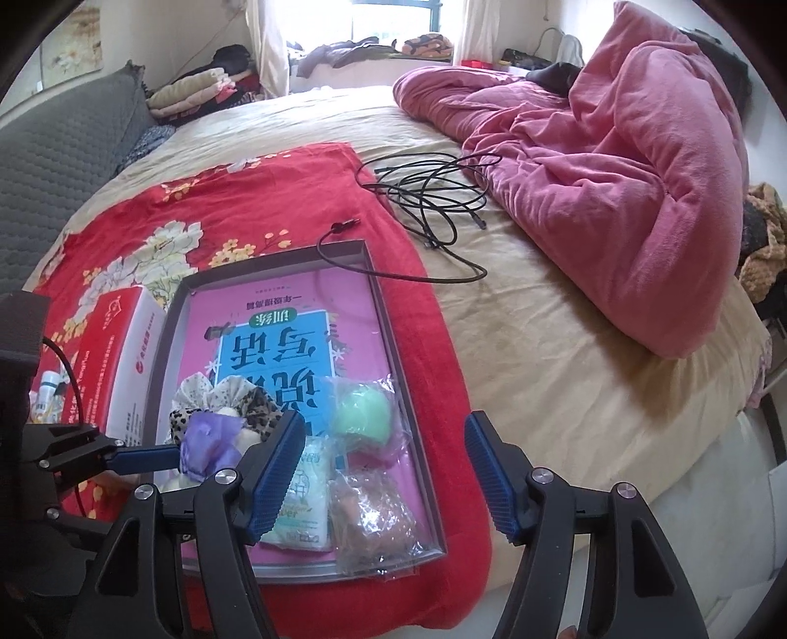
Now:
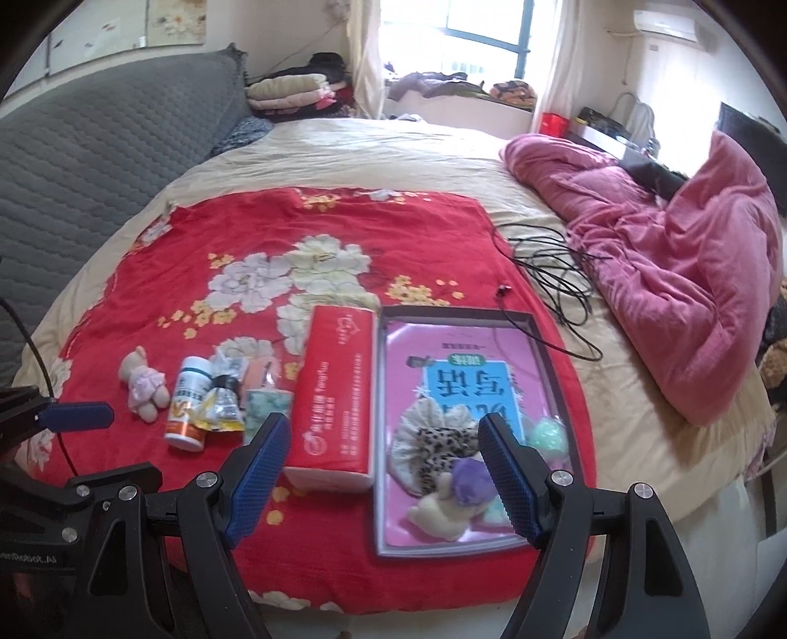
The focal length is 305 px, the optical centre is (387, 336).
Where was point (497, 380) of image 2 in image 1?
[307, 336]
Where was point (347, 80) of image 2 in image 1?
[252, 68]
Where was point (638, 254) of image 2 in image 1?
[542, 148]
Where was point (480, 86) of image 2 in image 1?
[392, 46]
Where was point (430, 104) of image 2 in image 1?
[341, 74]
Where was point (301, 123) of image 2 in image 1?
[202, 119]
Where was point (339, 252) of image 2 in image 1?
[178, 235]
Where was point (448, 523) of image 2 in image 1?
hidden
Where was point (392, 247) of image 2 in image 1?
[231, 213]
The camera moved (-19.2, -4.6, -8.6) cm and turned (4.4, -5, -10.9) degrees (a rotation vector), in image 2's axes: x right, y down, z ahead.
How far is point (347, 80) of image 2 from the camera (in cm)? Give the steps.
Same point in image 1: (252, 68)
Lens distortion: too large to triangulate
Depth by eye ~ 179.9 cm
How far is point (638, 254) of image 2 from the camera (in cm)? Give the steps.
Same point in image 1: (542, 148)
Lens distortion: too large to triangulate
Depth by eye ~ 45.3 cm
